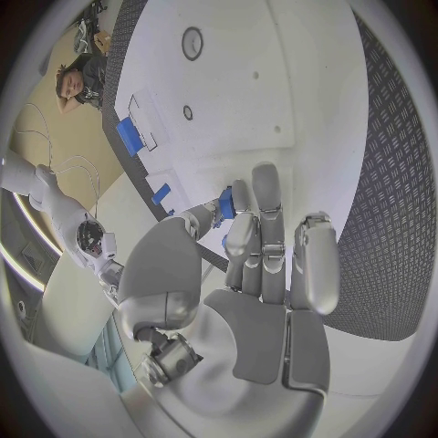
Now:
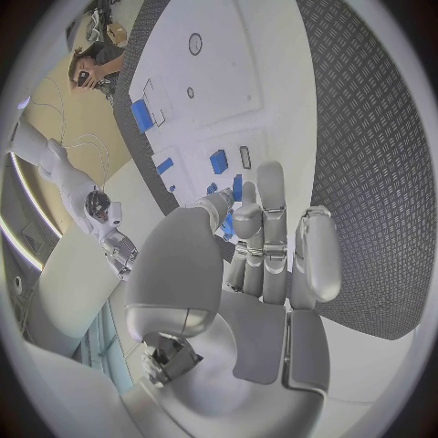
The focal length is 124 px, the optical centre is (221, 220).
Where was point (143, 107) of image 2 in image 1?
[131, 126]
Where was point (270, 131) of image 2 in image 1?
[301, 174]
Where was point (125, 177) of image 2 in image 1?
[121, 190]
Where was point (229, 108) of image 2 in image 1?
[246, 138]
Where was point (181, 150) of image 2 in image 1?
[179, 176]
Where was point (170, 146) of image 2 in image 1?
[166, 171]
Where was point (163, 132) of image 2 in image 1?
[157, 155]
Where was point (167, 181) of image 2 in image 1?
[166, 206]
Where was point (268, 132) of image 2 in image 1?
[299, 175]
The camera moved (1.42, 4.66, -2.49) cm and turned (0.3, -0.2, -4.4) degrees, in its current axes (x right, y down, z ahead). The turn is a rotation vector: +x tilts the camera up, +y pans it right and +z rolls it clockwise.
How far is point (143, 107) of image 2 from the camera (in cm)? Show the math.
Match in image 1: (131, 126)
Lens distortion: too large to triangulate
Estimated depth ~ 19.0 cm
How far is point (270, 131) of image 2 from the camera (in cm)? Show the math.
Match in image 1: (301, 174)
Lens distortion: too large to triangulate
Estimated depth ~ 10.4 cm
